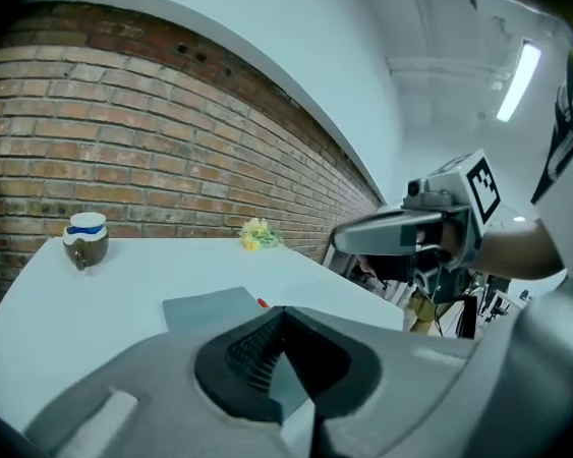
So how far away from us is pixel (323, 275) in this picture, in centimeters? About 48.3 centimeters from the camera.
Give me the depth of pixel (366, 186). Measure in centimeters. 182.5 centimeters.
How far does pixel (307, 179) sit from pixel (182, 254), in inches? roughly 32.5 inches
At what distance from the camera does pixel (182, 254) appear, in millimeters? 351 millimeters.
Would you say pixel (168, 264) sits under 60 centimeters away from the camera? Yes
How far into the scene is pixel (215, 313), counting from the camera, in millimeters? It's 206 millimeters away.
